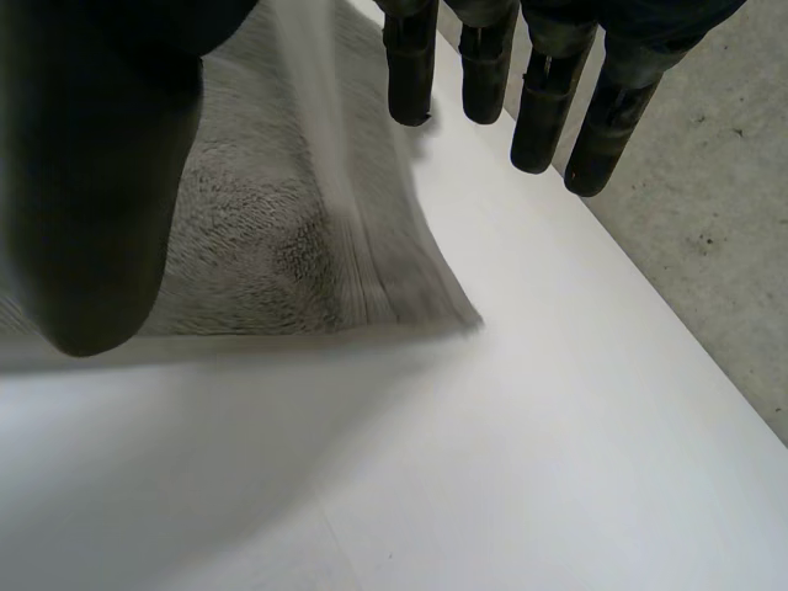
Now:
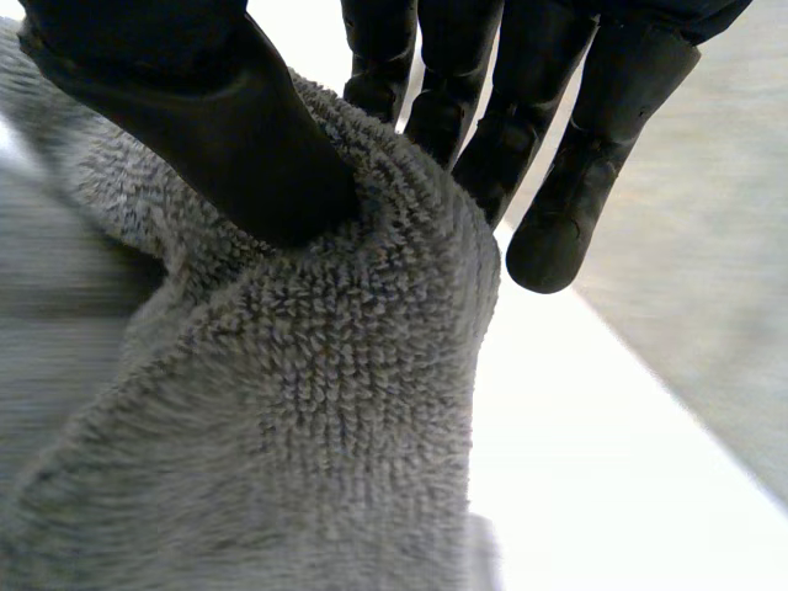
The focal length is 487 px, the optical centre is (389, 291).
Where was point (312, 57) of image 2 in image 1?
out of view
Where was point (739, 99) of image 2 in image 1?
out of view
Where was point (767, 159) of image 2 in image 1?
out of view
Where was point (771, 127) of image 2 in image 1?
out of view
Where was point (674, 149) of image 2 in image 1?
out of view
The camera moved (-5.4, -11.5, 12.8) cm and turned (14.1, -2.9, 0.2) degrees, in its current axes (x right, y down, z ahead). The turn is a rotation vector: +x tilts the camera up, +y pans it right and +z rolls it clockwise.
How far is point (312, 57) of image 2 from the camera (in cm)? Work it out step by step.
Match in image 1: out of view, so can't triangulate
Depth ≈ 66.1 cm
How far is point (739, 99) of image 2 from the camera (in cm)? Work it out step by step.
Match in image 1: out of view, so can't triangulate
Depth ≈ 49.4 cm
